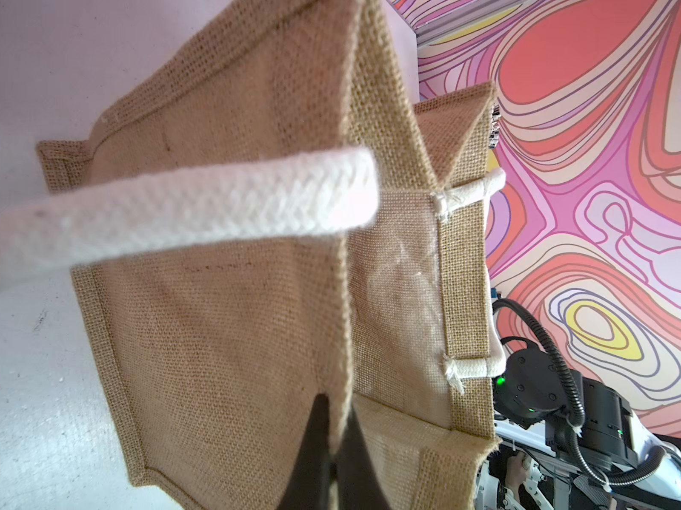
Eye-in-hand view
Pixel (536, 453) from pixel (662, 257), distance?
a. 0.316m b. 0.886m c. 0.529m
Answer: c
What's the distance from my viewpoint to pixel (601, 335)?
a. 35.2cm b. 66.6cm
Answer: b
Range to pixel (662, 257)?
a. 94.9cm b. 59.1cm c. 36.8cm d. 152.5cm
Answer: b
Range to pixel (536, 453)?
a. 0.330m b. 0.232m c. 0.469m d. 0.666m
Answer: a
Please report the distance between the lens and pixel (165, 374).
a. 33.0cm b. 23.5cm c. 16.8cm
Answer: c
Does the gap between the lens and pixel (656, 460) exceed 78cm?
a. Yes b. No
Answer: b
